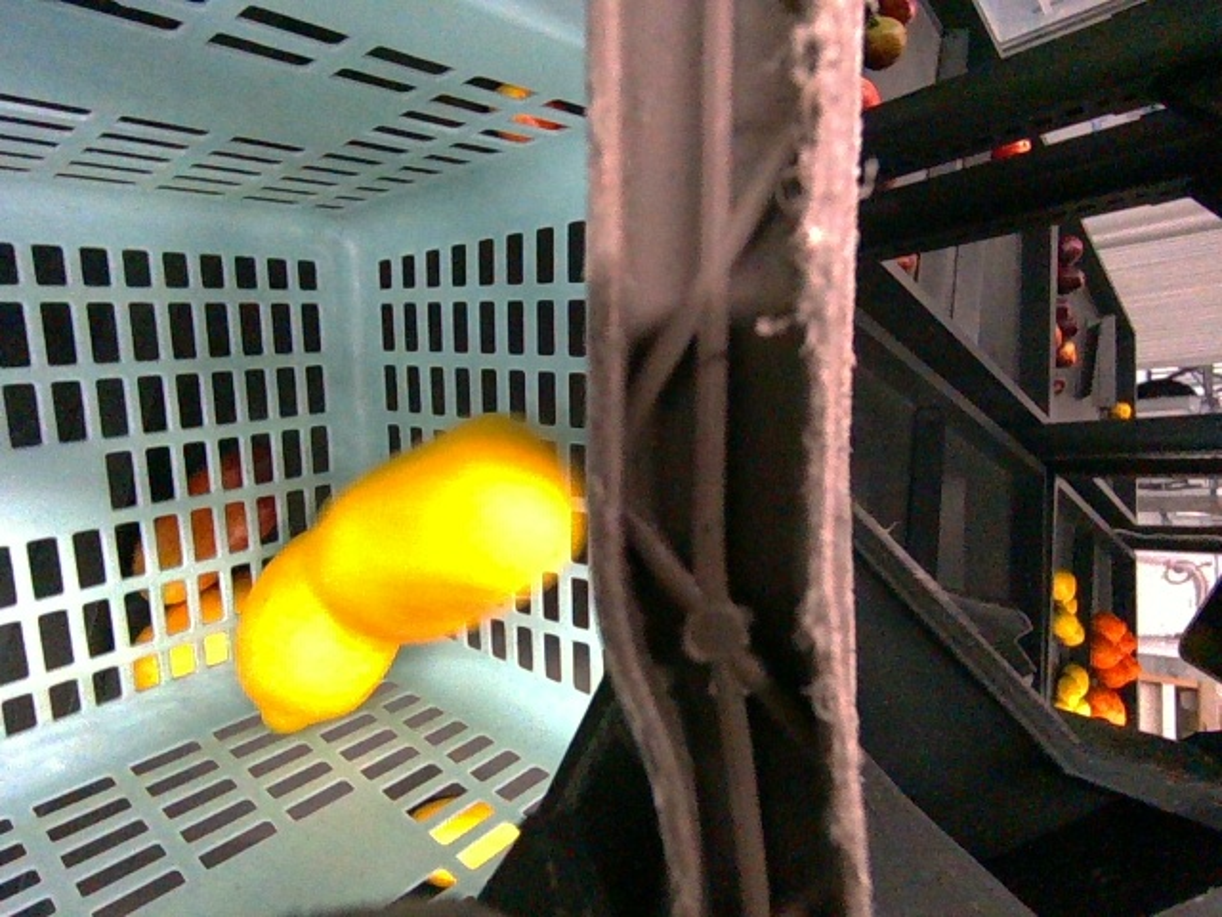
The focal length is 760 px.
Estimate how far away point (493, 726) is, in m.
0.302
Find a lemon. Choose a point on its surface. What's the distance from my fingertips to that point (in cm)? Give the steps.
Where the fingertips would meet: pixel (687, 607), depth ≈ 10.2 cm
Lemon: pixel (308, 669), depth ≈ 27.2 cm
Forward = object depth − fingertip depth = 27.2 − 10.2 = 17.0 cm
Right of the fingertips ≈ -11.9 cm
Down from the fingertips ≈ 5.4 cm
Distance = √(forward² + right² + down²) = √(17.0² + (-11.9)² + 5.4²) = 21.4 cm
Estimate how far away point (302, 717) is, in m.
0.283
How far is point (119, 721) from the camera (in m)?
0.283
